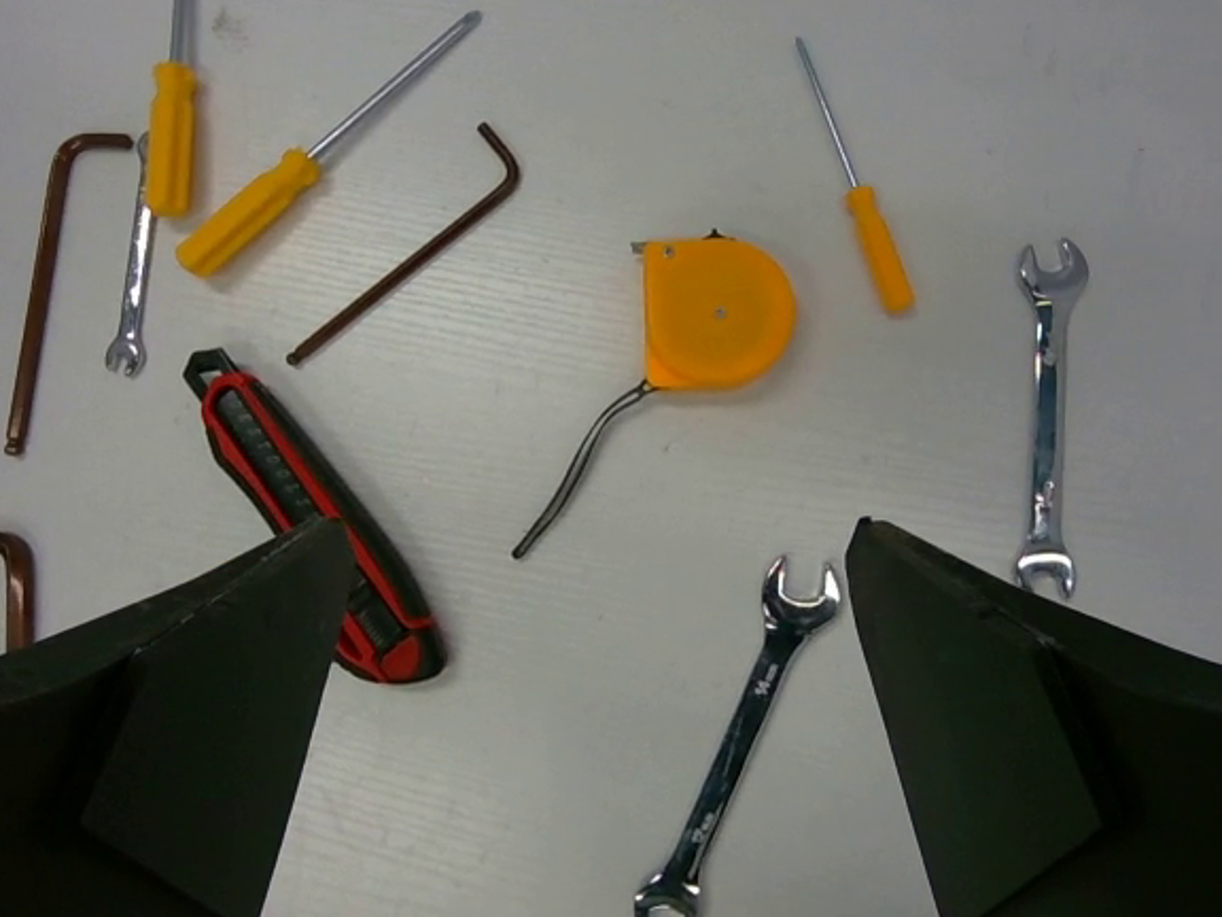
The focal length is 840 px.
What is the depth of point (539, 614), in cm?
32.0
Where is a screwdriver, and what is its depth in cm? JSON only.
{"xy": [272, 192], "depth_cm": 34.2}
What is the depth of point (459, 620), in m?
0.324
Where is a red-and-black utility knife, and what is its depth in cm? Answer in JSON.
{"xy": [391, 637], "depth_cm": 30.8}
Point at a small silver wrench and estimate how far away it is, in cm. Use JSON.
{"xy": [126, 355], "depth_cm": 35.2}
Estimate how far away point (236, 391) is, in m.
0.329
